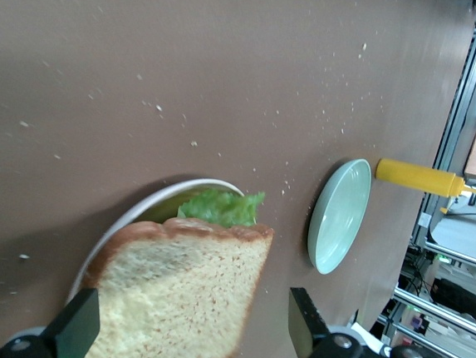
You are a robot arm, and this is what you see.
Q: Please find the distance between the lettuce leaf at (224, 208) and the gripper's fingertips.
A: 0.122 m
Q: Left or right of the gripper: the sandwich at (176, 280)?
A: left
Q: How much reach is still needed along the approach axis to get level with the sandwich at (176, 280)?
A: 0.045 m
